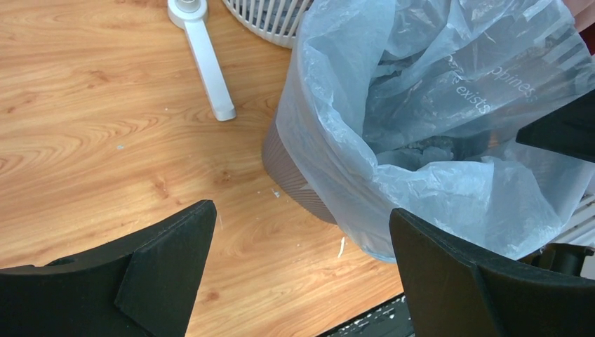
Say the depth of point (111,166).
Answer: 41.5 centimeters
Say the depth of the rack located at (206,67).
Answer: 45.4 centimeters
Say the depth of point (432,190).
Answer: 20.9 centimeters
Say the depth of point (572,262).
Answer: 44.9 centimeters
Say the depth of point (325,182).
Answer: 26.0 centimeters
